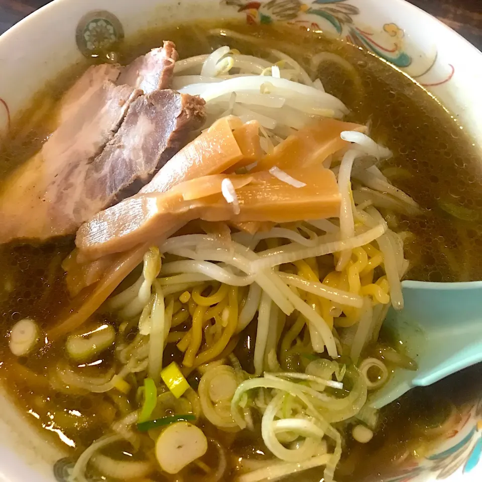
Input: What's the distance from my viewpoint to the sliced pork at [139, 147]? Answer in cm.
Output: 27.4
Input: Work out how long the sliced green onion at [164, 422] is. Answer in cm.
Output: 2.1
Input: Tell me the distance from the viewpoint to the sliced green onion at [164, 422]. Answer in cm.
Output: 25.8
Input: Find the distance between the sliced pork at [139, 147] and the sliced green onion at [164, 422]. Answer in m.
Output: 0.101
